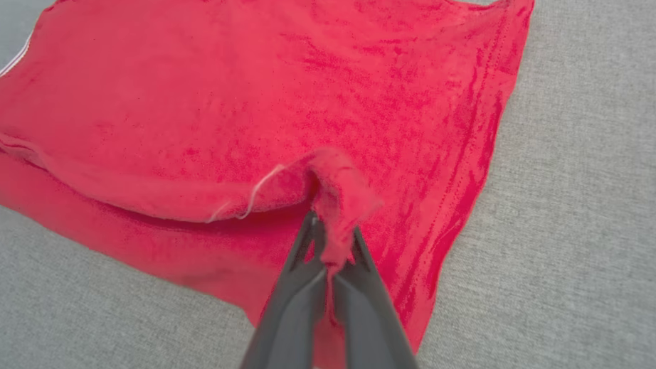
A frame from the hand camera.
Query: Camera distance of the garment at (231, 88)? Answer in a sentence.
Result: The camera is separated from the garment at (231, 88) by 9.4in.
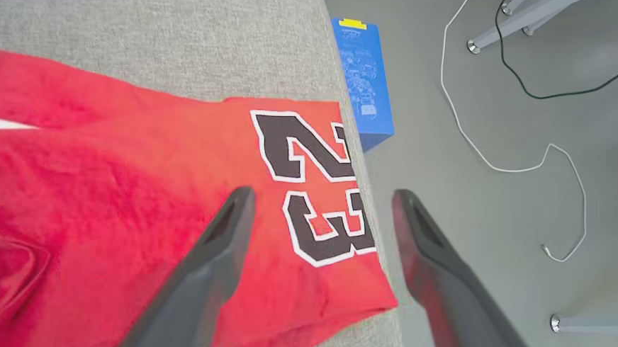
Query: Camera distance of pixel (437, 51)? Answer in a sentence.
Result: The camera is separated from pixel (437, 51) by 37.3in.
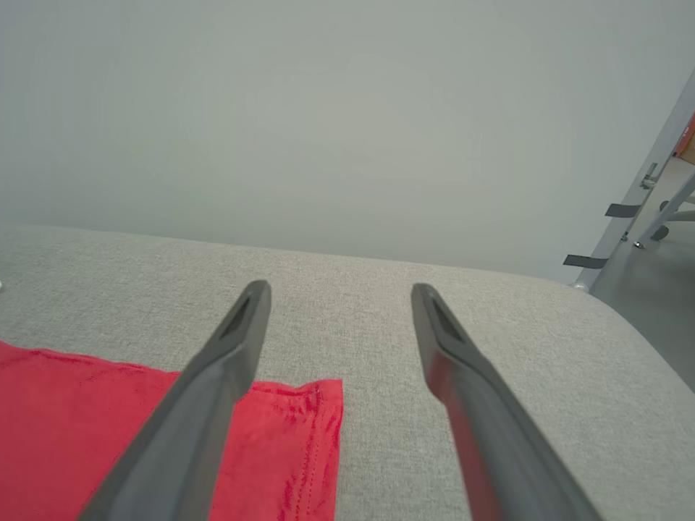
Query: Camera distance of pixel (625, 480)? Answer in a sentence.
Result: The camera is separated from pixel (625, 480) by 8.2in.
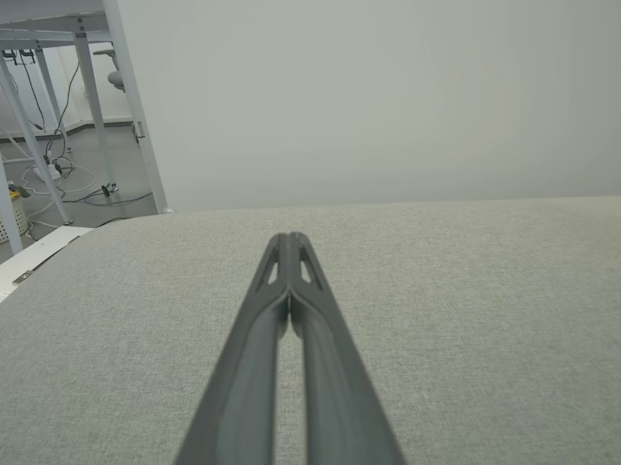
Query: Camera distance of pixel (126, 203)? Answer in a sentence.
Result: The camera is separated from pixel (126, 203) by 56.2in.
